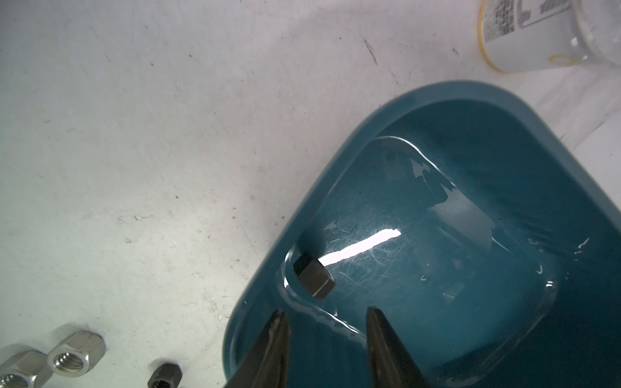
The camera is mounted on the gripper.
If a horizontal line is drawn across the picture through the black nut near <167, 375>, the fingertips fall above it.
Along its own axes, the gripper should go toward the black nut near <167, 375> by 10.9 centimeters to the left and 9.1 centimeters down.
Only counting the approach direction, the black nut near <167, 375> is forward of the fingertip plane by 2.2 centimeters.
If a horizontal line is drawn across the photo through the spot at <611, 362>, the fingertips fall above it.
